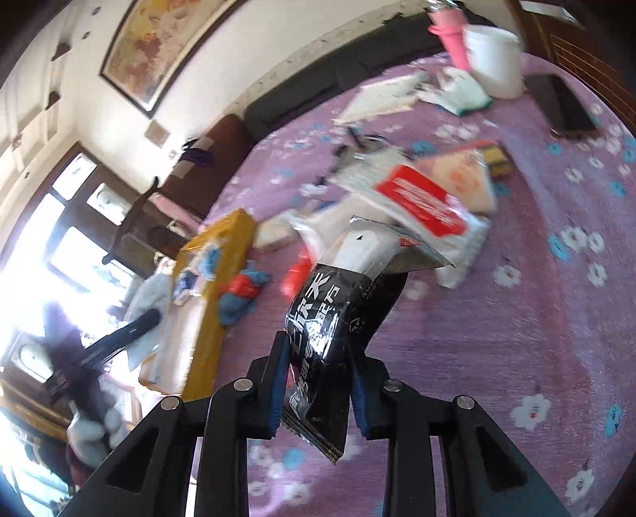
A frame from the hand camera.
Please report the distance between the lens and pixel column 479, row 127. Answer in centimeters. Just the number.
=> 20.5
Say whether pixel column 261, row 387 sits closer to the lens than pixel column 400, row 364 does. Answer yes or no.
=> Yes
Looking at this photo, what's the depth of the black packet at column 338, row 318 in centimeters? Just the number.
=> 9.6
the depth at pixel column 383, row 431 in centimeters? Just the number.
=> 6.3
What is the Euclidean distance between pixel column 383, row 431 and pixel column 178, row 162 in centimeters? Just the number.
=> 178.6
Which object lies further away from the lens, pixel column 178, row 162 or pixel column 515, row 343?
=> pixel column 178, row 162
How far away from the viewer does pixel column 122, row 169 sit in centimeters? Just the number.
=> 237.9
